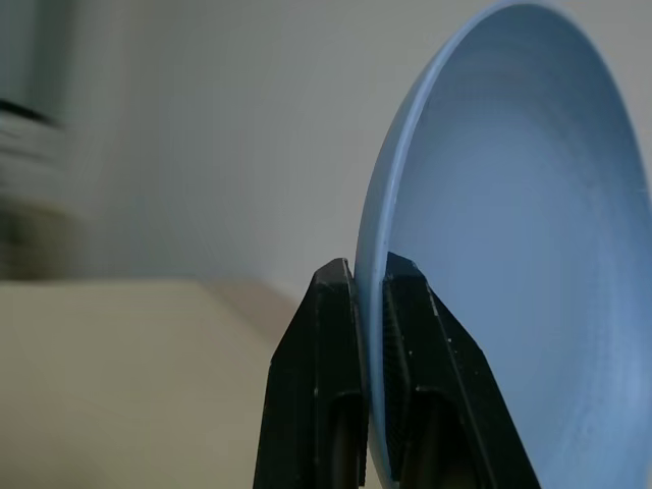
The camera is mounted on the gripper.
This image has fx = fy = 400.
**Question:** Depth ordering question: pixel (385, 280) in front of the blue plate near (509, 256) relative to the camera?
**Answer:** yes

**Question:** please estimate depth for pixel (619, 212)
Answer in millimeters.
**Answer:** about 183 mm

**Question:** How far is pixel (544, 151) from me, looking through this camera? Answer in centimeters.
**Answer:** about 15.8 cm

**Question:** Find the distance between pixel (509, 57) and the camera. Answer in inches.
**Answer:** about 5.0 in

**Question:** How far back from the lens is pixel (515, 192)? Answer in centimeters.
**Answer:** about 15.0 cm

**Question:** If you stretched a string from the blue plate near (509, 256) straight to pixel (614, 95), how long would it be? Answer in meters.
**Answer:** about 0.082 m

